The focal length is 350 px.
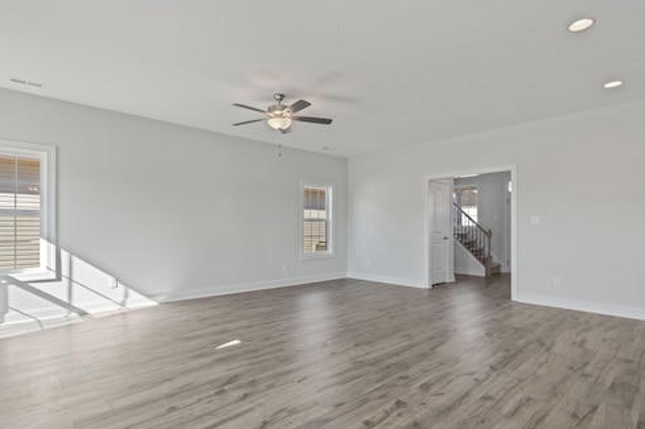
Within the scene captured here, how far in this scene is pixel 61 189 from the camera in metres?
5.03

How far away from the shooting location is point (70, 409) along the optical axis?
8.06 feet

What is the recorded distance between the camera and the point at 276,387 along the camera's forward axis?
8.78 ft

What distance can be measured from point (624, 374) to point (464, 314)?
6.76 feet

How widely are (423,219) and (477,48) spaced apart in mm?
4156

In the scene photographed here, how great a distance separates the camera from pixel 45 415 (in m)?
2.40

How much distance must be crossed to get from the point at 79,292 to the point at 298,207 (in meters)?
3.97

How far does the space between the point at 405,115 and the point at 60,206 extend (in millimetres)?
4989

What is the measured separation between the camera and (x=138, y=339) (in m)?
3.94

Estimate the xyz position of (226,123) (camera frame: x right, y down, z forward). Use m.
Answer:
(-1.53, -1.47, 5.82)

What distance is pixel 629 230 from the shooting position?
4.42 meters

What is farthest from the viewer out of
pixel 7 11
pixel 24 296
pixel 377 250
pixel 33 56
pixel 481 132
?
pixel 377 250

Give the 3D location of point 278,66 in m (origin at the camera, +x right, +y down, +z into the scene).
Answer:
(-0.44, -1.53, 3.70)

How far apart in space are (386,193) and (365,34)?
483 centimetres

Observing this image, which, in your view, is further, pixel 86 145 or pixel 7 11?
pixel 86 145

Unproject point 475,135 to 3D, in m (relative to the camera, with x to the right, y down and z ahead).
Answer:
(2.76, -1.42, 6.12)

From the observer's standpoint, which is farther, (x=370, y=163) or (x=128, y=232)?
(x=370, y=163)

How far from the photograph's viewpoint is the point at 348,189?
8484 millimetres

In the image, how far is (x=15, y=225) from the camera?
4838 mm

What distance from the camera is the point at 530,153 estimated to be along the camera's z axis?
5381 millimetres

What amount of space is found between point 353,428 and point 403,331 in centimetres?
205

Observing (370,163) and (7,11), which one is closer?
(7,11)

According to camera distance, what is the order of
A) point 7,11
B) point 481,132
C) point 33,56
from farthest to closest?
point 481,132 → point 33,56 → point 7,11
